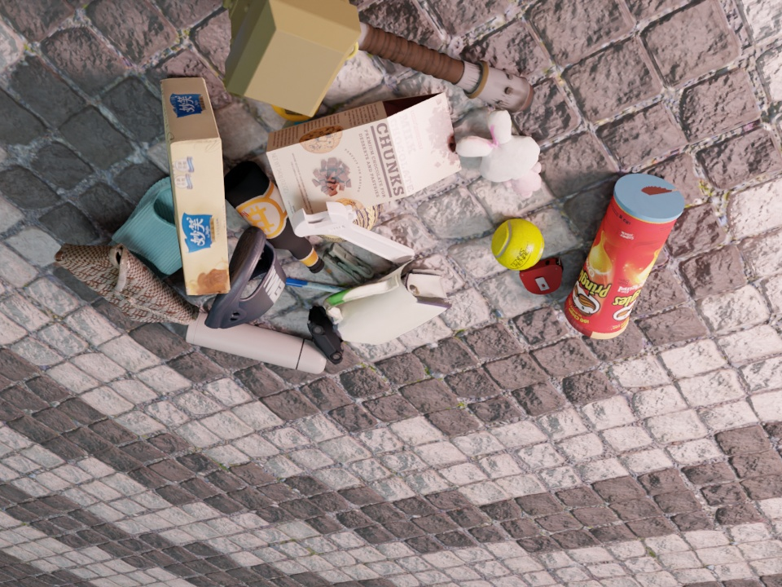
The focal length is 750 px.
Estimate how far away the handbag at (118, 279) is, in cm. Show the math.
Edges: (76, 244), (182, 324)
True size across the view ≈ 18.9 cm
Apparent size = √((182 − 76)² + (324 − 244)²) = 133 px
Depth = focal length × true size / apparent size = 750 × 18.9 / 133 = 106.6 cm
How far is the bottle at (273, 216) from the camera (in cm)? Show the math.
Edges: (231, 169), (322, 270)
True size across the view ≈ 18.0 cm
Apparent size = √((322 − 231)² + (270 − 169)²) = 136 px
Depth = focal length × true size / apparent size = 750 × 18.0 / 136 = 99.3 cm
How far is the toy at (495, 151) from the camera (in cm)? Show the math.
Edges: (469, 135), (527, 197)
True size across the view ≈ 10.0 cm
Apparent size = √((527 − 469)² + (197 − 135)²) = 85 px
Depth = focal length × true size / apparent size = 750 × 10.0 / 85 = 88.2 cm
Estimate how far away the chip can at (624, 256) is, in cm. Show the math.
Edges: (658, 177), (582, 334)
True size across the view ≈ 21.9 cm
Apparent size = √((658 − 582)² + (334 − 177)²) = 174 px
Depth = focal length × true size / apparent size = 750 × 21.9 / 174 = 94.4 cm
